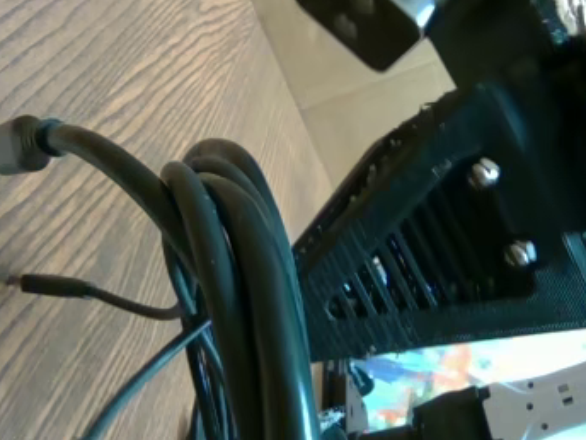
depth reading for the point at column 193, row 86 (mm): 504
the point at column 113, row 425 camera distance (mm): 265
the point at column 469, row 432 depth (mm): 435
